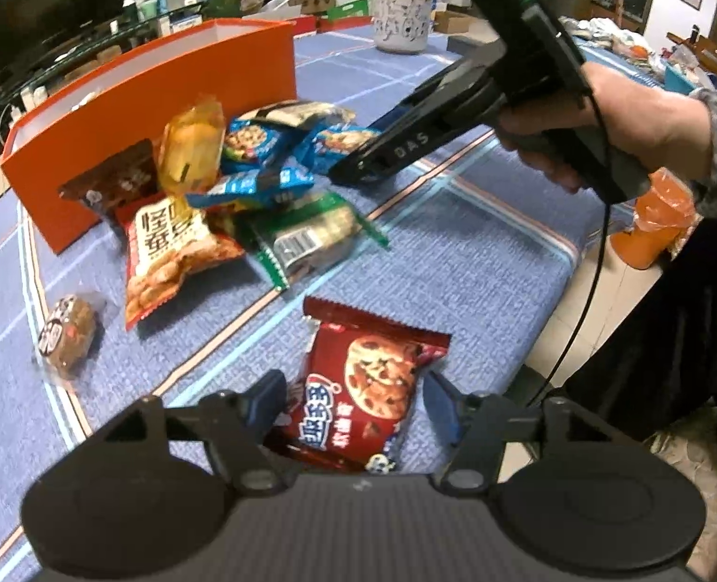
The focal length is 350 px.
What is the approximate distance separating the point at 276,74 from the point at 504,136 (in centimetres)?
23.3

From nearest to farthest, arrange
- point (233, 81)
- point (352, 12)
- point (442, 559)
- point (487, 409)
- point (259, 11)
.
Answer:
point (442, 559) < point (487, 409) < point (233, 81) < point (259, 11) < point (352, 12)

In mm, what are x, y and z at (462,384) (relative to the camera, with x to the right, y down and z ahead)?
(53, 48, 169)

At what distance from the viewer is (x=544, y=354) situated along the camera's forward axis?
2.038 feet

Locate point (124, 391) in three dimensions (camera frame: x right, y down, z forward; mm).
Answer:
(-133, 57, 161)

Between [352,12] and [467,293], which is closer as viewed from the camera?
[467,293]

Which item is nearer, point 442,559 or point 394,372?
point 442,559

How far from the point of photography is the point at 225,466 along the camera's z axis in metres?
0.063

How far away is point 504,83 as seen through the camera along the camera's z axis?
14.8cm

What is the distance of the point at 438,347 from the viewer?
158mm

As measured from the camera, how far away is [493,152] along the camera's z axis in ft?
0.978

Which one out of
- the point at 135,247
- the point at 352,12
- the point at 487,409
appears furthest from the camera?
the point at 352,12

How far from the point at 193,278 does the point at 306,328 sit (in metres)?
0.085

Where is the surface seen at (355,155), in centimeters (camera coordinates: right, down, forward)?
(-0.2, -8.6, 21.2)

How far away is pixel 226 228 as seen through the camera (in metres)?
0.203

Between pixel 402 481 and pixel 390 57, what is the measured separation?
1.937 ft

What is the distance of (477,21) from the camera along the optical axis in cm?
271.2

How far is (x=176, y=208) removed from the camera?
0.207 m

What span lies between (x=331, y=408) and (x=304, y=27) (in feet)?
5.831

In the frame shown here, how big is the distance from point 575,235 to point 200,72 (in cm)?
33.6

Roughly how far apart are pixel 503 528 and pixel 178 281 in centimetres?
19.2

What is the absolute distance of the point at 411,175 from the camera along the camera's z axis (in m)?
0.270

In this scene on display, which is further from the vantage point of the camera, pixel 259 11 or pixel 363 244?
pixel 259 11
